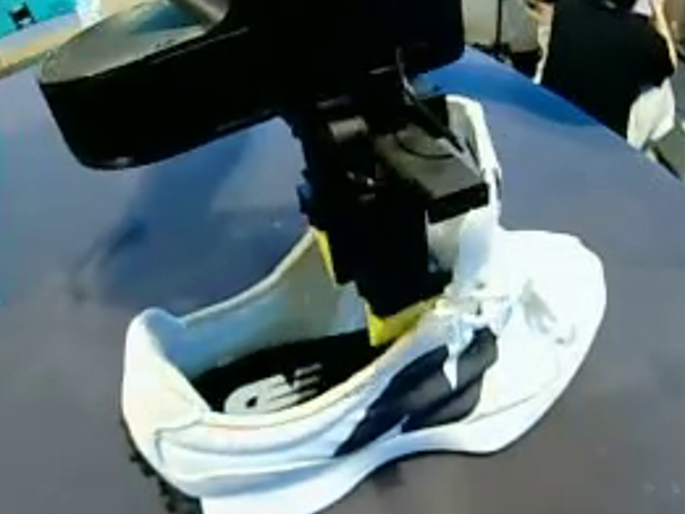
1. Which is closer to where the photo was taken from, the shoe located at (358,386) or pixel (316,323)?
shoe located at (358,386)
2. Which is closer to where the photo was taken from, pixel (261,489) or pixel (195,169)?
pixel (261,489)
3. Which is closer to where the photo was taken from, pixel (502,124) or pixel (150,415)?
pixel (150,415)
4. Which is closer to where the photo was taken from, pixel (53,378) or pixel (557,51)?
pixel (53,378)
